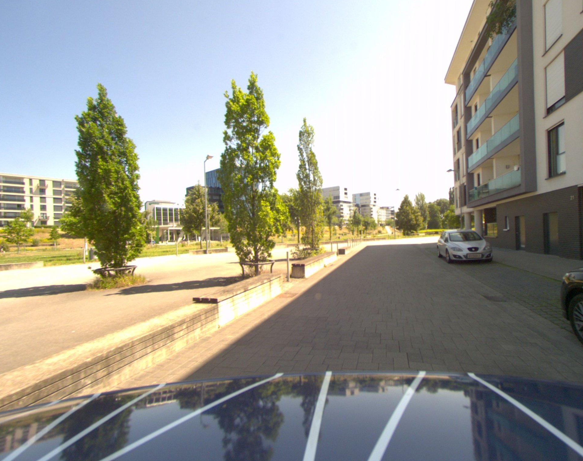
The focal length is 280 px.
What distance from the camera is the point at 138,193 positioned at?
35.1ft

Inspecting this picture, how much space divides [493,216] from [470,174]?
449 centimetres

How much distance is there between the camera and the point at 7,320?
298 inches

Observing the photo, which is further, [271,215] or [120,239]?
[120,239]

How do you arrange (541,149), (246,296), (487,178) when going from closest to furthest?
(246,296) → (541,149) → (487,178)

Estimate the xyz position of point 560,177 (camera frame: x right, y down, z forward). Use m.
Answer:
(11.51, -2.26, 10.39)

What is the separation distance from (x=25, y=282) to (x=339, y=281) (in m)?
13.0

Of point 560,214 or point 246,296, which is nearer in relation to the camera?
point 246,296

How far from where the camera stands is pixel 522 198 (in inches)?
541

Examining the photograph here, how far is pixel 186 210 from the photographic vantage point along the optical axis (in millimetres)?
32150

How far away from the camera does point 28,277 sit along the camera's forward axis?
566 inches

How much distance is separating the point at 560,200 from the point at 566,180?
951 millimetres

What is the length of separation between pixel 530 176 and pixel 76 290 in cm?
1988

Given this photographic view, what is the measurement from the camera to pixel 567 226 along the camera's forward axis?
10.1 metres

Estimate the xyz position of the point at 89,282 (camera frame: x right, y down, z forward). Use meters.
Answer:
(-8.04, 2.12, 12.49)

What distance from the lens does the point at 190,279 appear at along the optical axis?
11661 mm

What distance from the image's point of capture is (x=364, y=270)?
37.3ft

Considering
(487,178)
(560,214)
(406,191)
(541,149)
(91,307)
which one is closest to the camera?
(91,307)

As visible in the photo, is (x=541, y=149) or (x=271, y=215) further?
(x=541, y=149)

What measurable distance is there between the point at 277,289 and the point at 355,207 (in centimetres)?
5536

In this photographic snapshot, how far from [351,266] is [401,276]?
3.60 m

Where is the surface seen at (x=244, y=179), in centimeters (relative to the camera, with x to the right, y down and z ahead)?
(-144, -164, 918)

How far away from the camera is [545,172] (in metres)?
11.5
